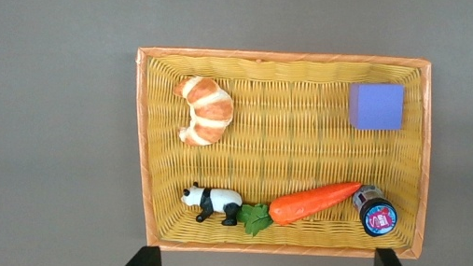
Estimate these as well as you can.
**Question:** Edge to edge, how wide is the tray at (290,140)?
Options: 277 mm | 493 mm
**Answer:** 277 mm

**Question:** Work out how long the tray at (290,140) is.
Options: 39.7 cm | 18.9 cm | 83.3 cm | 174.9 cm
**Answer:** 39.7 cm

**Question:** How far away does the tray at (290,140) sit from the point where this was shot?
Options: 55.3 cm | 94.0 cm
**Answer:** 55.3 cm

